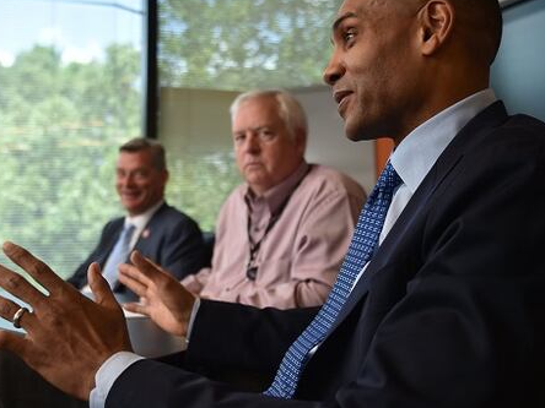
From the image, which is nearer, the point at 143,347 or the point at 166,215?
the point at 143,347

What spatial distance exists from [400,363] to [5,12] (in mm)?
4409

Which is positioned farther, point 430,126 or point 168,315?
point 168,315

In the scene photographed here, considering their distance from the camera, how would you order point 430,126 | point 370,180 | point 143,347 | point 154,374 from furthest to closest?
1. point 370,180
2. point 143,347
3. point 430,126
4. point 154,374

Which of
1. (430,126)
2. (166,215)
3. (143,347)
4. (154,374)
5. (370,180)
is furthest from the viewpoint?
(370,180)

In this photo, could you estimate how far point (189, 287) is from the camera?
10.2 ft

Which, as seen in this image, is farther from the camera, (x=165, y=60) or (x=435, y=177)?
(x=165, y=60)

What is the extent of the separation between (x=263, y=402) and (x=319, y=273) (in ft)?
4.77

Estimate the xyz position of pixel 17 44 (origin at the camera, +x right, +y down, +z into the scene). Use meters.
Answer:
(-1.59, -1.00, 4.61)

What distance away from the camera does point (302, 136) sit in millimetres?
2962

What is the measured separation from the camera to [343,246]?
2.42m

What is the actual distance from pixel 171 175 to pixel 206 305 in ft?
11.0

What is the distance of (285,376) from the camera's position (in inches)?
47.3

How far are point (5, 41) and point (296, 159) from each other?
259 centimetres

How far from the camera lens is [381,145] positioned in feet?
15.5

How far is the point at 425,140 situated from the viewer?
1.15 meters

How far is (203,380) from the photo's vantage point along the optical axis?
964 millimetres

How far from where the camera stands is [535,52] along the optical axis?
314 cm

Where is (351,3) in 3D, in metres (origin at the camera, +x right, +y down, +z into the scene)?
(0.13, -0.34, 1.25)

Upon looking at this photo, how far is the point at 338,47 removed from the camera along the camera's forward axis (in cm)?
128

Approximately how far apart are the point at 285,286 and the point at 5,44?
10.1 feet

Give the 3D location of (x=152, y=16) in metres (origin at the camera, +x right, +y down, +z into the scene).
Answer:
(-0.78, -1.23, 4.83)

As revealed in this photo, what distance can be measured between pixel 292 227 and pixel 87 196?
2.54 m
